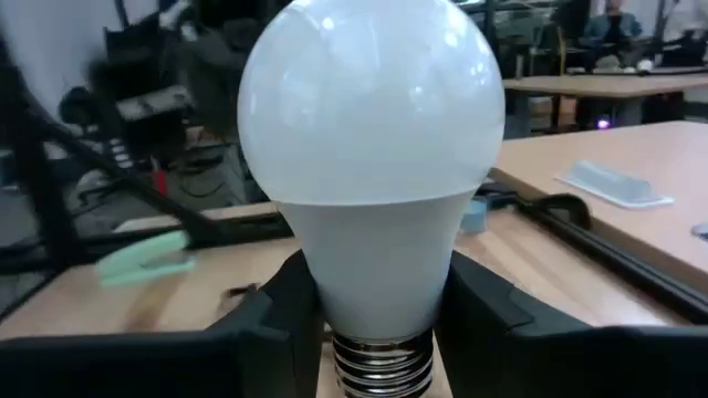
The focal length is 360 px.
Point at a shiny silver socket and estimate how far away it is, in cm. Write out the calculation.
Position in the image: (384, 369)
Endpoints: (335, 368), (431, 363)
Size in pixels = sqrt((431 - 335)^2 + (368 - 363)^2) = 96 px
Actual size ≈ 2.5 cm
Distance from the camera = focal length * actual size / size in pixels = 360 * 2.5 / 96 = 9.4 cm
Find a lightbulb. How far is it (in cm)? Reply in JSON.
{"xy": [372, 94], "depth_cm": 6.3}
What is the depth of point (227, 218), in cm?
62.2
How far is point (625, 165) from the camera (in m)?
0.73
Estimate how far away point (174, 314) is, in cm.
40.7
